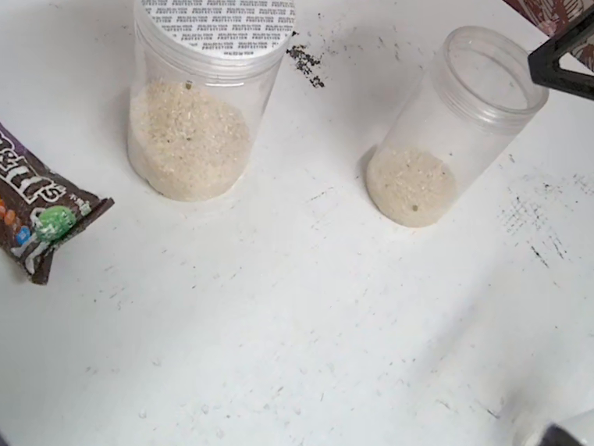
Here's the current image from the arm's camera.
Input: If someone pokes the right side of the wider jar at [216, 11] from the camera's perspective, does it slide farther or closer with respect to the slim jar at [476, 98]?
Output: farther
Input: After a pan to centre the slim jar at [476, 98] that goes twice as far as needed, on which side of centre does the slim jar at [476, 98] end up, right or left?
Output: left
